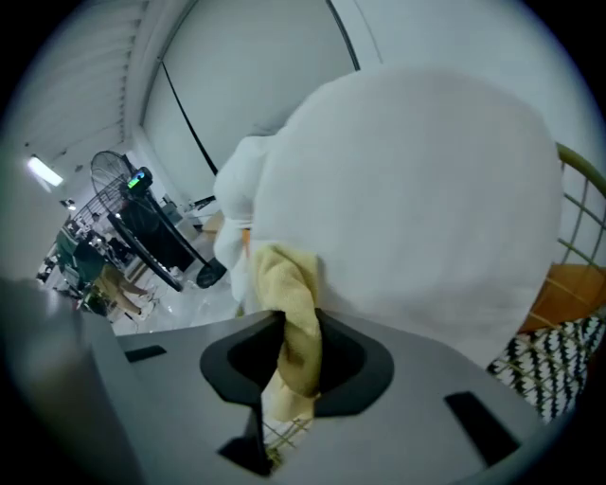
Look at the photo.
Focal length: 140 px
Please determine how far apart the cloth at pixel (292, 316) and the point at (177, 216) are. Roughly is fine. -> ~323 cm
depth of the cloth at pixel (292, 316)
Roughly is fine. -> The depth is 9 cm.
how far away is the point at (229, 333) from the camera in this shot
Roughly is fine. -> 6 cm from the camera.
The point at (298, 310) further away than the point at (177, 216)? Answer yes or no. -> no
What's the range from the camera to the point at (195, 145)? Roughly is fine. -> 133 cm.
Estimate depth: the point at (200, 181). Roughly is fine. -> Approximately 180 cm.
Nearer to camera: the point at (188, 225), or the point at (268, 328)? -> The point at (268, 328) is closer.
